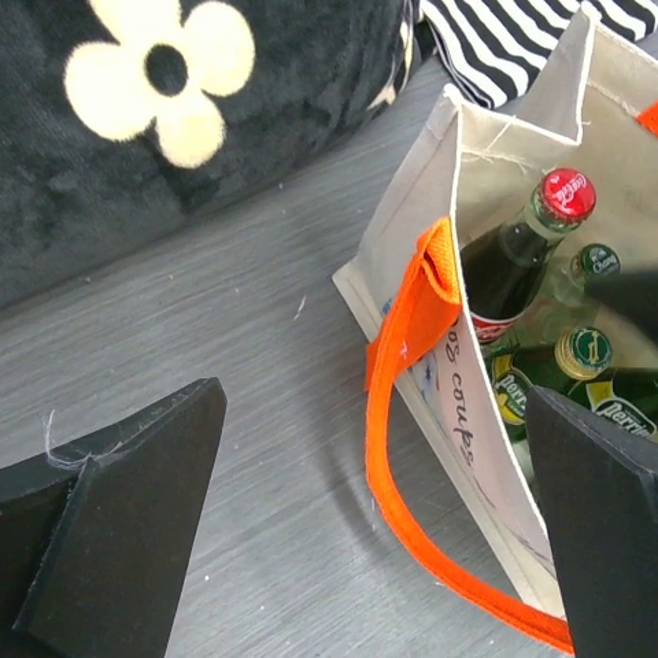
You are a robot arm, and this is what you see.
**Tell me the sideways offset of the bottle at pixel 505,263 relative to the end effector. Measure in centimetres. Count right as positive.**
6.9

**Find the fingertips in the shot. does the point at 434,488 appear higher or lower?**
lower

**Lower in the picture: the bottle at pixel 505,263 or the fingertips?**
the fingertips

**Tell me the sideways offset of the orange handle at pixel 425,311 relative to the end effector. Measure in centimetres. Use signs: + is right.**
2.2

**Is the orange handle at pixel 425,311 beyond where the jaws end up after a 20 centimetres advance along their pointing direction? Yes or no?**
no

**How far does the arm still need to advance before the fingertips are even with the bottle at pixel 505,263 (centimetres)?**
13.3

